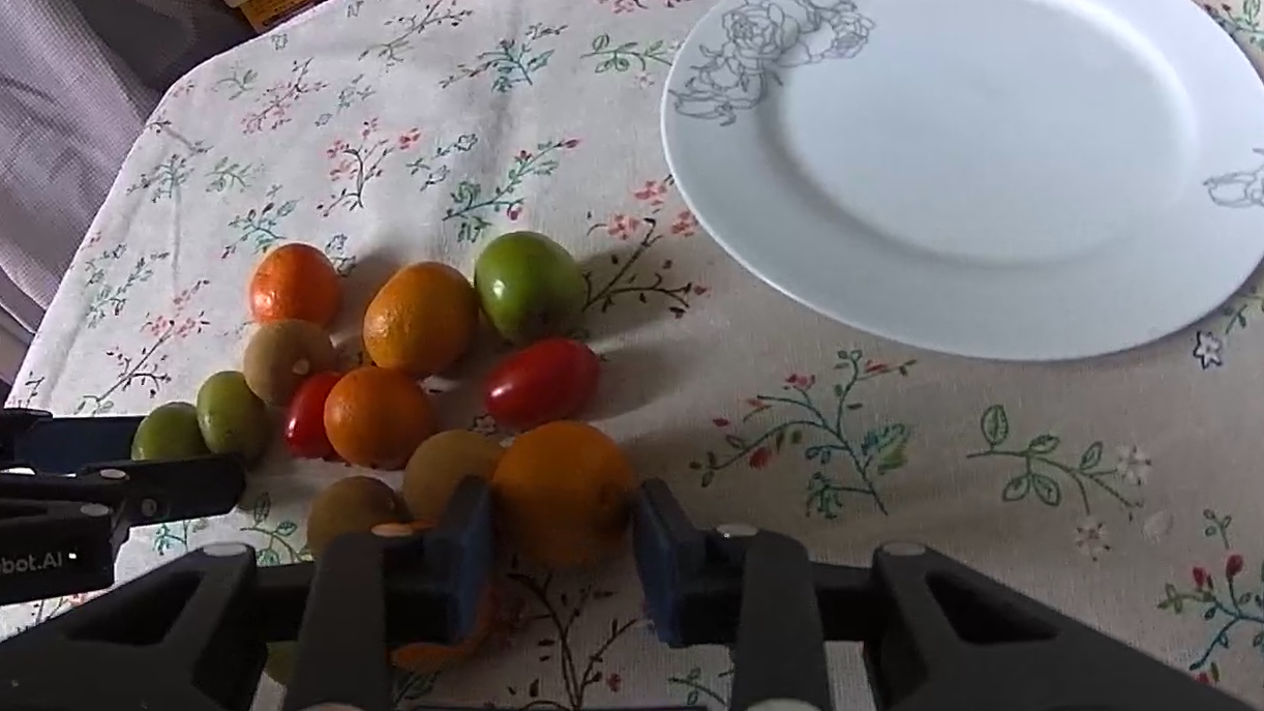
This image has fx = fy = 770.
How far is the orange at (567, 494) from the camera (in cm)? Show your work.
True span ~ 2.9 cm
Endpoints: (544, 424), (591, 565)
Span in the image = sqrt((591 - 544)**2 + (565 - 424)**2) = 149 px
Depth = focal length * true span / span in the image = 770 * 2.9 / 149 = 15.0 cm
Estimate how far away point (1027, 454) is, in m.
0.151
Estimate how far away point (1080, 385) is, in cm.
15.4
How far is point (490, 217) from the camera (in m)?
0.265
